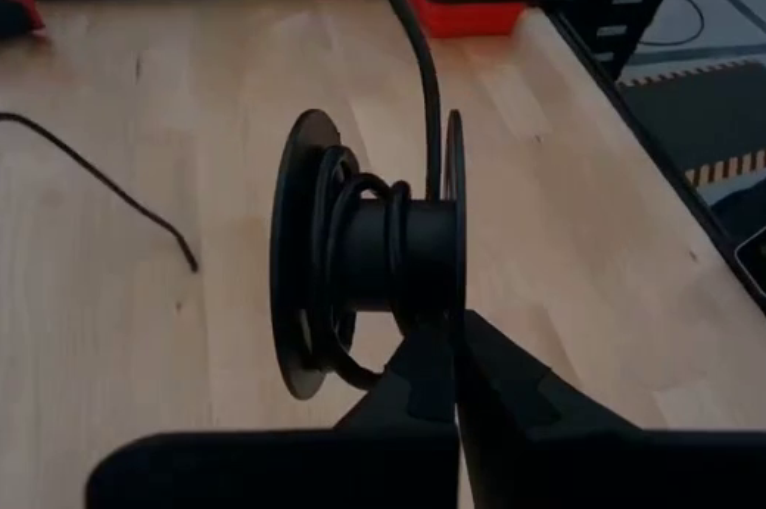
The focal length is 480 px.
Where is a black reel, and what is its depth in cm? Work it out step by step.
Position in the image: (367, 252)
Edges: (270, 254), (464, 254)
Size in pixels = 464 - 270 = 194 px
Physical size ~ 4.2 cm
Distance = focal length * physical size / size in pixels = 480 * 4.2 / 194 = 10.4 cm
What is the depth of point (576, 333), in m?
0.316
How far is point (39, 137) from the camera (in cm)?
35.5
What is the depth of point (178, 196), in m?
0.340
